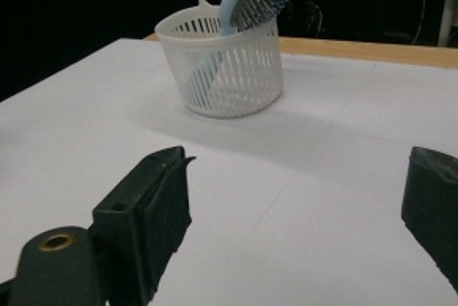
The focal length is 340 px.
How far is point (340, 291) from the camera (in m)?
0.209
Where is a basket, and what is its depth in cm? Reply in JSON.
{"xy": [225, 68], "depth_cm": 33.6}
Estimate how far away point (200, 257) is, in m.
0.244
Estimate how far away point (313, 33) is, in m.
1.917
